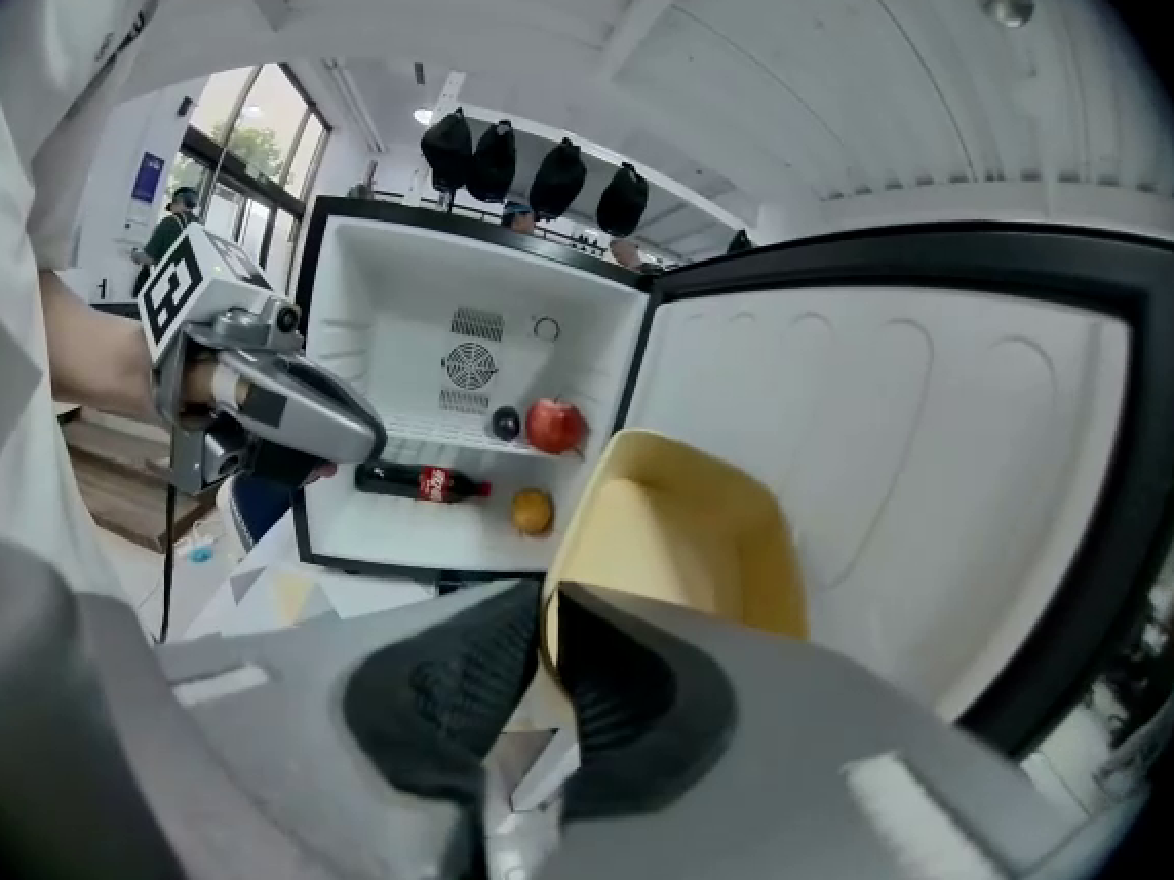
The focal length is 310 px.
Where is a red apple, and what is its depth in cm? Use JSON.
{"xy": [555, 425], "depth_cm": 41.4}
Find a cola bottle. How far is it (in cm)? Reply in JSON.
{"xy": [390, 481], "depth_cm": 51.5}
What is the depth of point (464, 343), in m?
0.520
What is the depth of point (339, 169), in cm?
323.5
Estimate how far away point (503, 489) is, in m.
0.578
